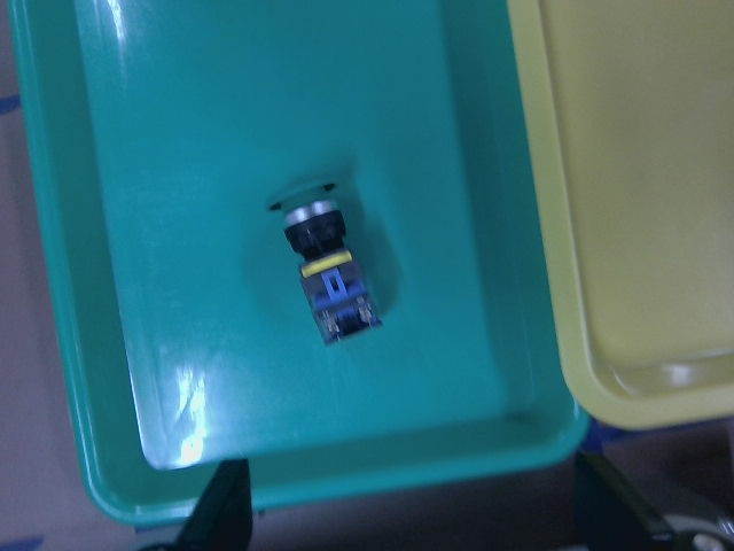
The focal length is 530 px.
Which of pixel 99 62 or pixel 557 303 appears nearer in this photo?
pixel 557 303

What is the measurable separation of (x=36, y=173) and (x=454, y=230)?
0.686 ft

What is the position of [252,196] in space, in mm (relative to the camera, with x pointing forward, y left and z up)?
(279, 61, 41)

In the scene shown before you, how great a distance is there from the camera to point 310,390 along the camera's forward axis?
28.2 centimetres

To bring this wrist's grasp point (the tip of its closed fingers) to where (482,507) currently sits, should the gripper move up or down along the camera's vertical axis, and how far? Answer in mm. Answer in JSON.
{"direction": "down", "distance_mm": 67}

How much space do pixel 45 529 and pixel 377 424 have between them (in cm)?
18.8

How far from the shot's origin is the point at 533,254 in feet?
0.858

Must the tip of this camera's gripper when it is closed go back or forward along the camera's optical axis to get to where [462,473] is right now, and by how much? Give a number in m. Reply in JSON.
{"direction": "forward", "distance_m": 0.098}

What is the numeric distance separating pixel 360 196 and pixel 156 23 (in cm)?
13.9

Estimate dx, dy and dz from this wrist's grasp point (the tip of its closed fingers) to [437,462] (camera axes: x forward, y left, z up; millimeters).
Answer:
(100, -21, -33)

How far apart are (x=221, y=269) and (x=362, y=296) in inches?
3.25

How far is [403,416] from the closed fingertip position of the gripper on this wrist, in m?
0.123

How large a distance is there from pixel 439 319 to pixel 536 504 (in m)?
0.112

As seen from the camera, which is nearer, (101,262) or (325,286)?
(325,286)

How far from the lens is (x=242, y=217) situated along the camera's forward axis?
0.916 feet

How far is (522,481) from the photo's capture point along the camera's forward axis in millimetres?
285

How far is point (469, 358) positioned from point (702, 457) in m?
0.137

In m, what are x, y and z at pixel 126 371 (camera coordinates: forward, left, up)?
(0.278, 0.126, -0.050)

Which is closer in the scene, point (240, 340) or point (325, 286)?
point (325, 286)

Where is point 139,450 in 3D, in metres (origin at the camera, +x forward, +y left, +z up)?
(0.278, 0.120, -0.091)

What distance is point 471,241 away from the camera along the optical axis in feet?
0.916

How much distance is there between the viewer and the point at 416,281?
11.03 inches

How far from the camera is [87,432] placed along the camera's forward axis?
0.849 feet

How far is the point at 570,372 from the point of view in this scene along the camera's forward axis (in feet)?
0.833

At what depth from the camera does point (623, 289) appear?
0.279 meters
